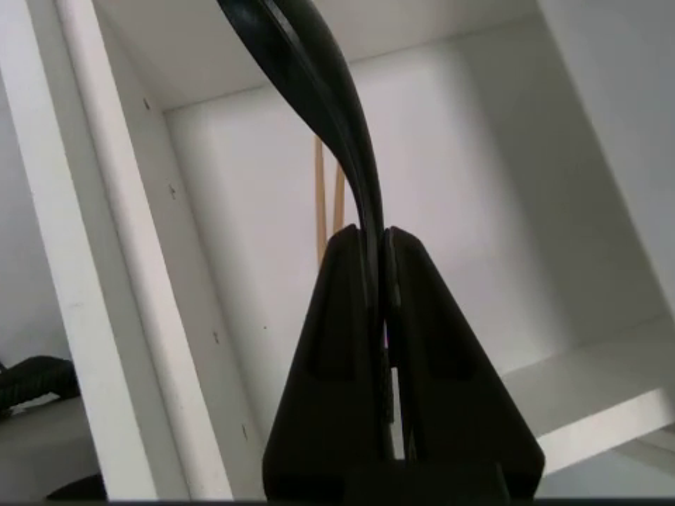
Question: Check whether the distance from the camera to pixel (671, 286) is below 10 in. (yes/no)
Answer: yes

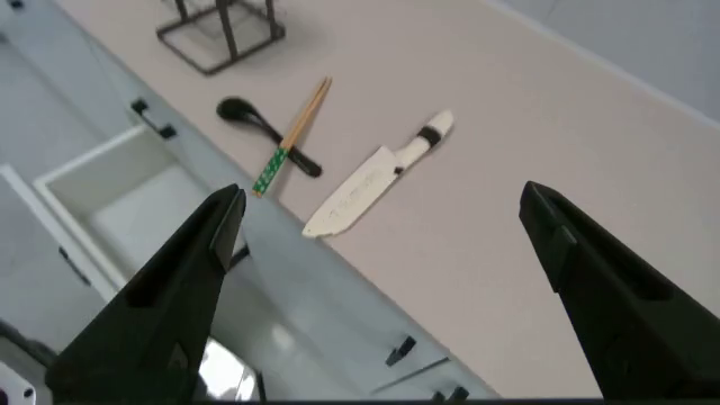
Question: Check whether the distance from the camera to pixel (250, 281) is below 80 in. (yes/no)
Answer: yes

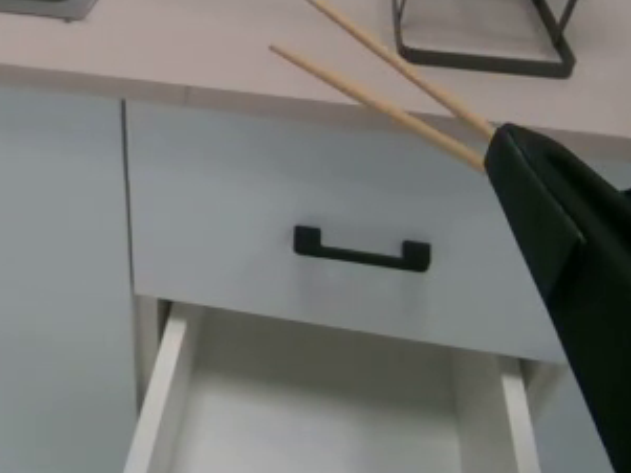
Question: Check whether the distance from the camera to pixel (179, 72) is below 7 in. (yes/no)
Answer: no

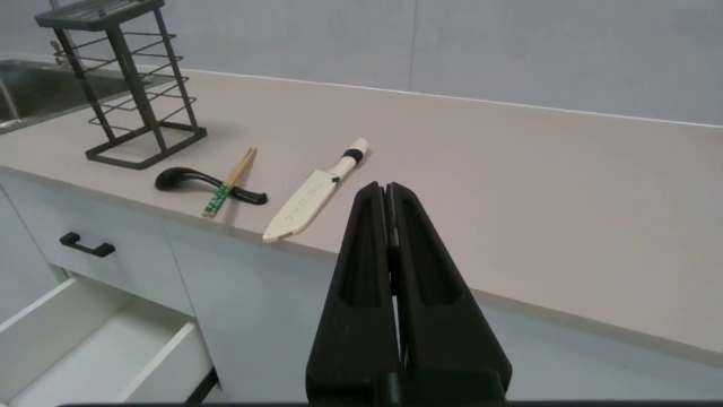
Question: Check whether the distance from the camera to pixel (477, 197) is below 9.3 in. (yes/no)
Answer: no

